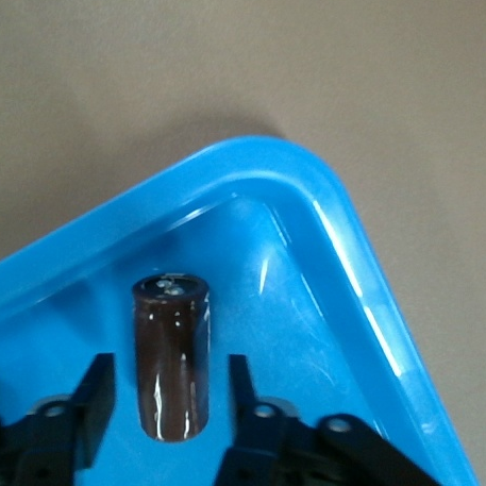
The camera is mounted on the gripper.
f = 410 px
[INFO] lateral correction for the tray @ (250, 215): right
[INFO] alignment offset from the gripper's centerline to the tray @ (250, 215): right: 3 centimetres, up: 7 centimetres
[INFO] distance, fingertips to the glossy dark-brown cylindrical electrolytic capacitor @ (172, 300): 5 centimetres
